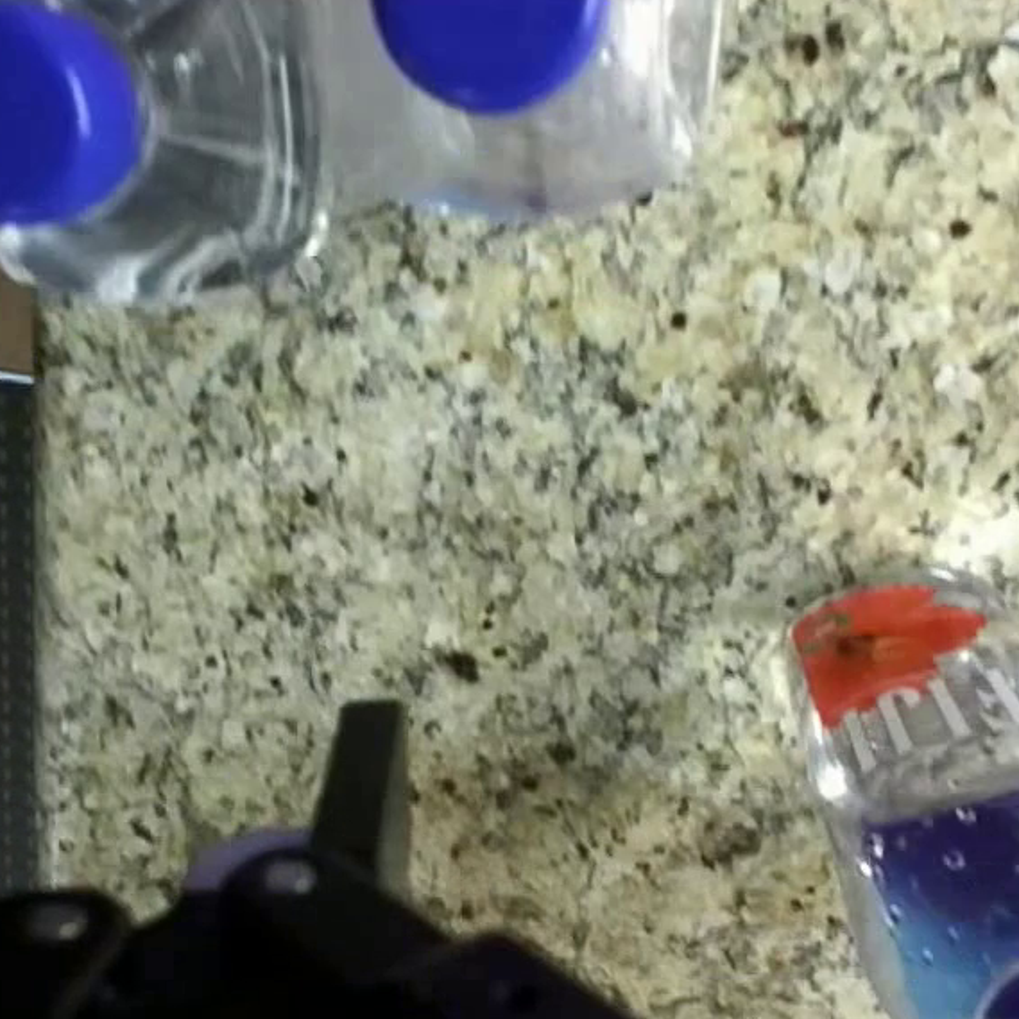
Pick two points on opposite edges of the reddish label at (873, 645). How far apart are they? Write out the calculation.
Actual span: about 4.3 cm
Edge pixels: (804, 677), (958, 608)
Span in the image = sqrt((958 - 804)^2 + (677 - 608)^2) = 169 px
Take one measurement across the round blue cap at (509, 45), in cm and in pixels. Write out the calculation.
Actual span: about 2.6 cm
Edge pixels: (385, 45), (597, 45)
Span in the image = 597 - 385 = 212 px
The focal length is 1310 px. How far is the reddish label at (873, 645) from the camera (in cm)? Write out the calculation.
Distance from the camera = focal length * actual span / span in the image = 1310 * 4.3 / 169 = 33.3 cm
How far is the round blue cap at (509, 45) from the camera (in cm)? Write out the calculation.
Distance from the camera = focal length * actual span / span in the image = 1310 * 2.6 / 212 = 16.1 cm
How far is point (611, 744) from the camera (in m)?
0.403
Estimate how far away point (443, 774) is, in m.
0.411
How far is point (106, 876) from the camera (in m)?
0.434
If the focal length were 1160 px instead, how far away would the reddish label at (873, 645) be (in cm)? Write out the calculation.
Distance from the camera = focal length * actual span / span in the image = 1160 * 4.3 / 169 = 29.5 cm
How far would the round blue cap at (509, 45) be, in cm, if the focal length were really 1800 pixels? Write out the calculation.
Distance from the camera = focal length * actual span / span in the image = 1800 * 2.6 / 212 = 22.1 cm
